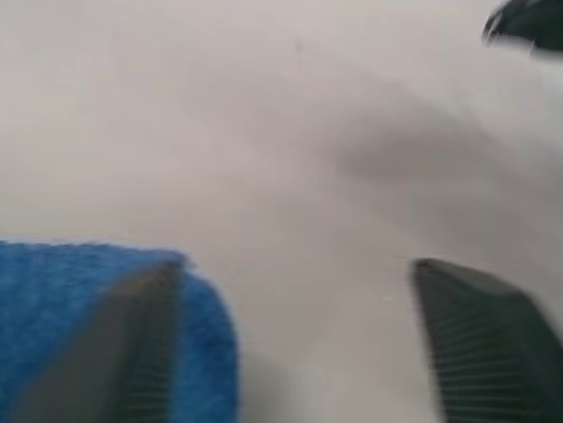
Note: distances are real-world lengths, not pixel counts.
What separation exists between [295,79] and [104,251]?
0.105 metres

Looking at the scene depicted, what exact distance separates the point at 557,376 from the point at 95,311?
61 millimetres

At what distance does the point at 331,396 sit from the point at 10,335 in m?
0.069

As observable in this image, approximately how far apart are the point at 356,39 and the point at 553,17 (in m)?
0.090

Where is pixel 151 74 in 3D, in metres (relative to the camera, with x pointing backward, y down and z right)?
(-0.182, -0.044, -0.042)

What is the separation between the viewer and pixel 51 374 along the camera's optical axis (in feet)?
0.215

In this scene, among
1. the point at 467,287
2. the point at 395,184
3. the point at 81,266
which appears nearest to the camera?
the point at 467,287

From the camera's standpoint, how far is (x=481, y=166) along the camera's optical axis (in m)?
0.205

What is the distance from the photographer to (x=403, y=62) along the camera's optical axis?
233mm

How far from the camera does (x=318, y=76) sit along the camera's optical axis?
0.209m

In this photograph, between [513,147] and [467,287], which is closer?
[467,287]

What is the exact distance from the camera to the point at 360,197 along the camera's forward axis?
0.574 ft

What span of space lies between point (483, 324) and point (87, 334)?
0.178ft

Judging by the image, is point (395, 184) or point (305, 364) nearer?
point (305, 364)

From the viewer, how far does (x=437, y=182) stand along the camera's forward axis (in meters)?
0.191

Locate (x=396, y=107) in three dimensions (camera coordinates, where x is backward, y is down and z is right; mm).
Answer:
(-212, -38, 42)

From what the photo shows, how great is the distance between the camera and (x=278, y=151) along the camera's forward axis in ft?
0.579

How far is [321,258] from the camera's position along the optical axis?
0.501 feet

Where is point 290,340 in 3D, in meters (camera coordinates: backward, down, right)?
(-0.131, 0.030, 0.002)

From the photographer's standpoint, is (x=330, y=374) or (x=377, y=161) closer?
(x=330, y=374)

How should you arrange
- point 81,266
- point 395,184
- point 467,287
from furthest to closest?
point 395,184 > point 81,266 > point 467,287

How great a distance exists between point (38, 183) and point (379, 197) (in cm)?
9.9

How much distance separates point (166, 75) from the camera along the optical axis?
0.183 meters
